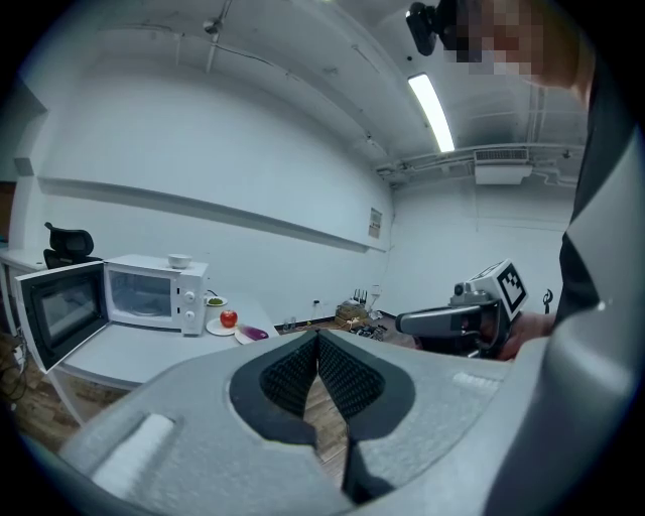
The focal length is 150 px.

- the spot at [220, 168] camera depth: 4 feet
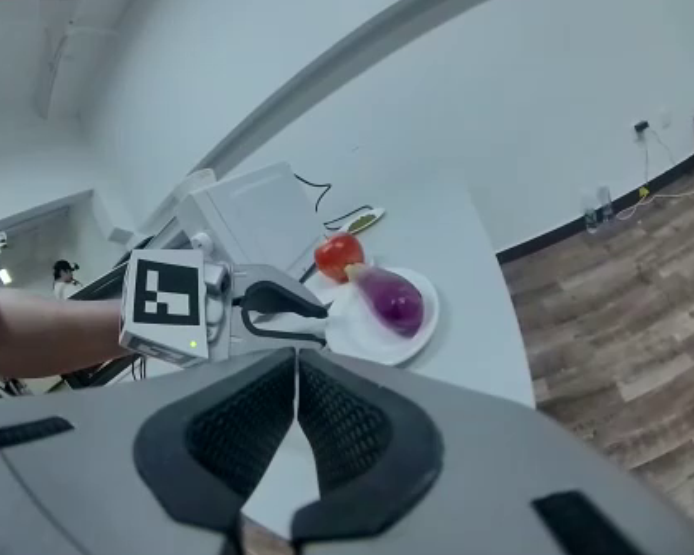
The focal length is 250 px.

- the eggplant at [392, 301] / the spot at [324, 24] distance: 5 feet
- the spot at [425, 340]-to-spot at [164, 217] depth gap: 6 feet
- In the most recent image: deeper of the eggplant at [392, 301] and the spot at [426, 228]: the spot at [426, 228]
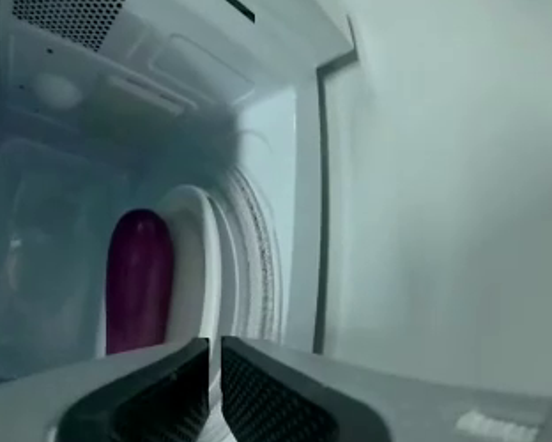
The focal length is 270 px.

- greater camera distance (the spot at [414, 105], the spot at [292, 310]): the spot at [414, 105]
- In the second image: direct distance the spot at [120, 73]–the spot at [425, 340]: 9 feet
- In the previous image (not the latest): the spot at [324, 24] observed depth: 3 feet
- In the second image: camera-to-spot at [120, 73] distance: 4 feet
